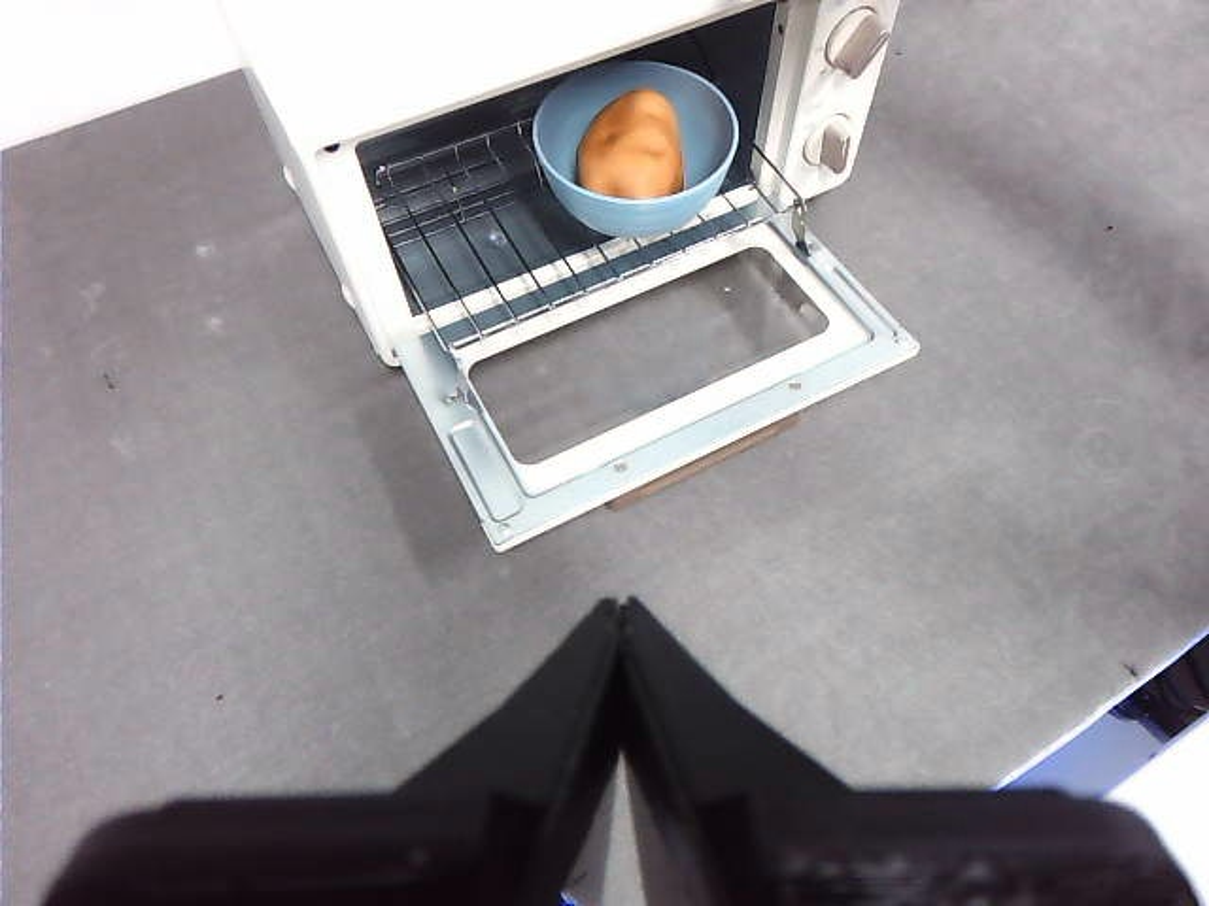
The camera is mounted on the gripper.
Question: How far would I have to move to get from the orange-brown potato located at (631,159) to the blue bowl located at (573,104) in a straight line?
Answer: 0.064m.

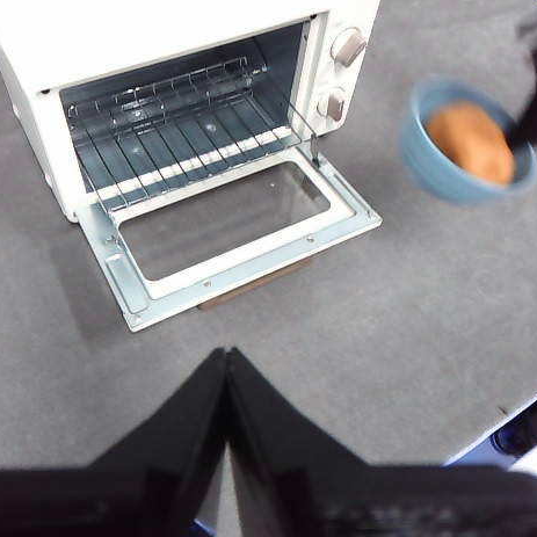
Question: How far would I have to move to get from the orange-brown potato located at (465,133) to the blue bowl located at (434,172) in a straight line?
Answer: 0.042m.

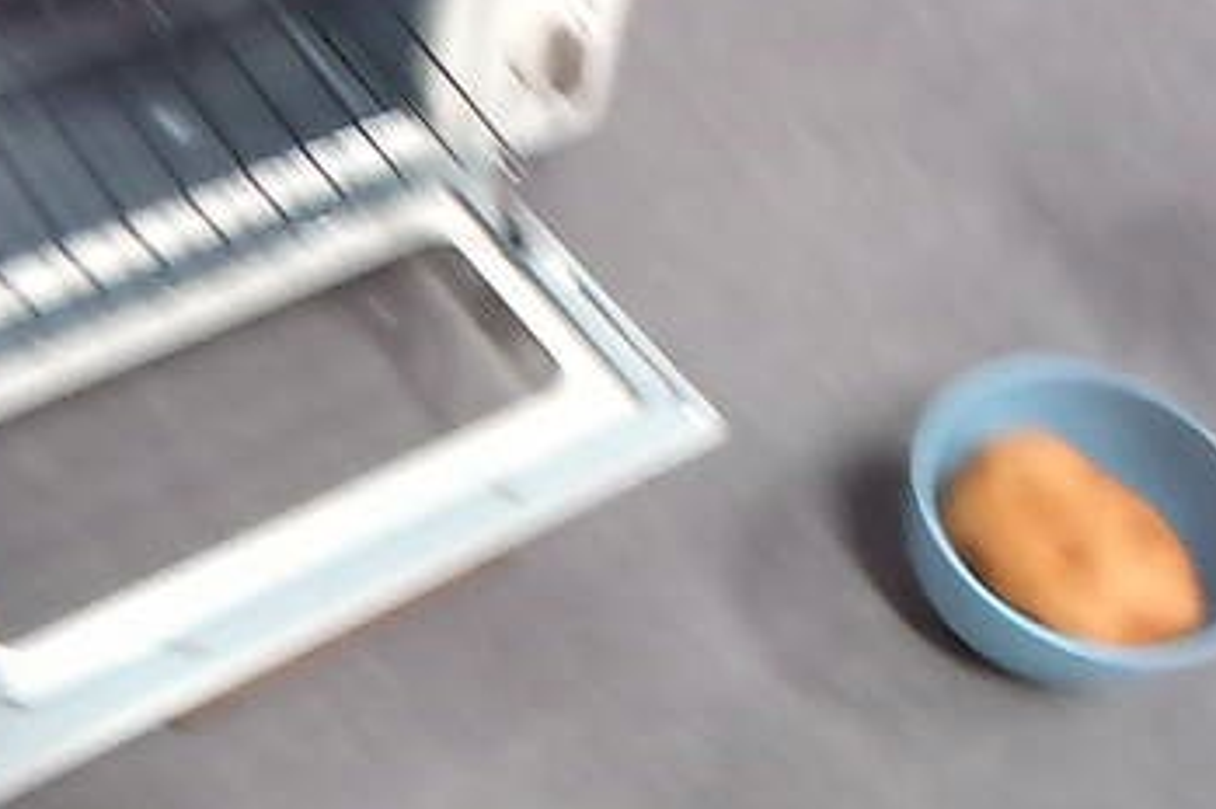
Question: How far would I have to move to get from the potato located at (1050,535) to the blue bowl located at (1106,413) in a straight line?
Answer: 0.075m.

